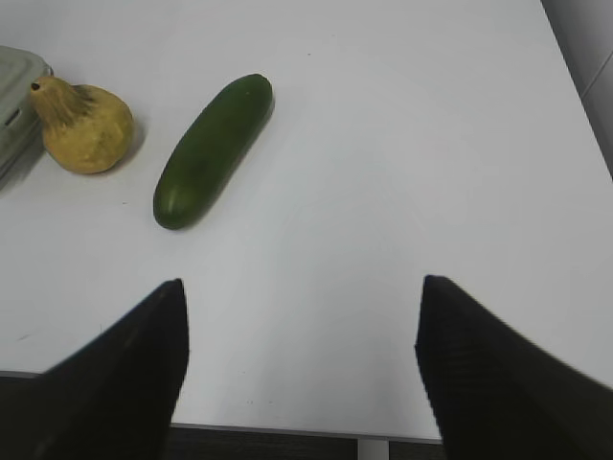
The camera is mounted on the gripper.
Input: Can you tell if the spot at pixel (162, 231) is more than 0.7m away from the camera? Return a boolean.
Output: False
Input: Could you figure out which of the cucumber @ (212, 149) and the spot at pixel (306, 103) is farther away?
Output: The spot at pixel (306, 103)
